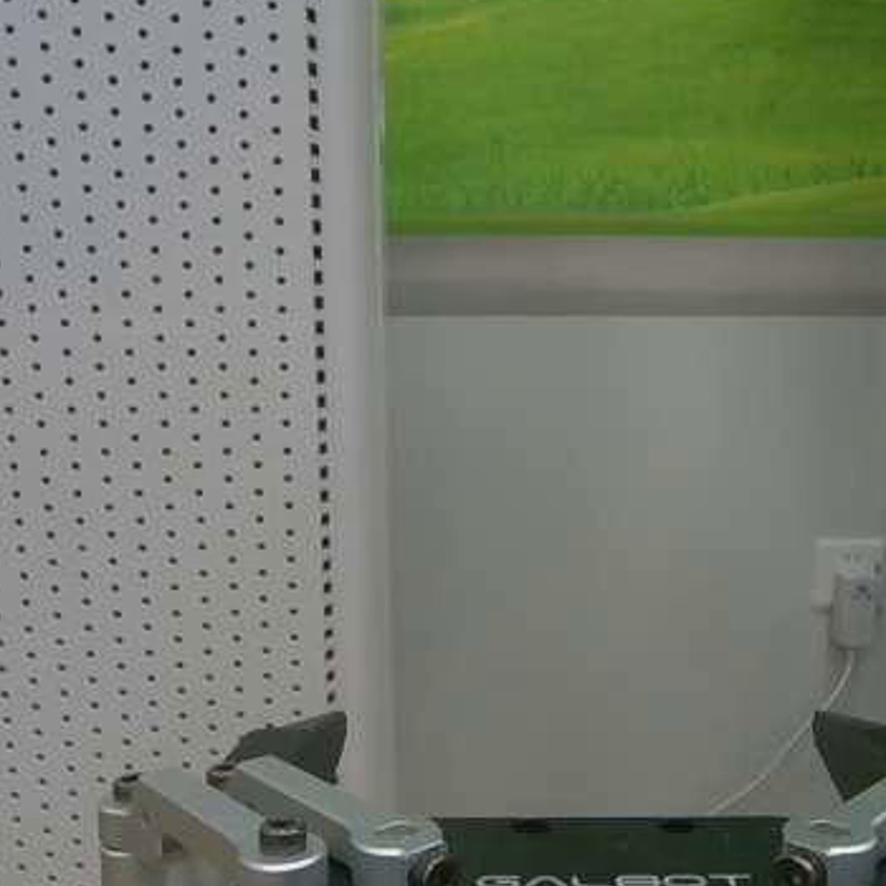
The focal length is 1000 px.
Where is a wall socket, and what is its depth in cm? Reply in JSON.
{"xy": [861, 558], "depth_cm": 116.3}
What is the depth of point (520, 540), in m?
1.137
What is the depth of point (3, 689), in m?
0.579
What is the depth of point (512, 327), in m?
1.088
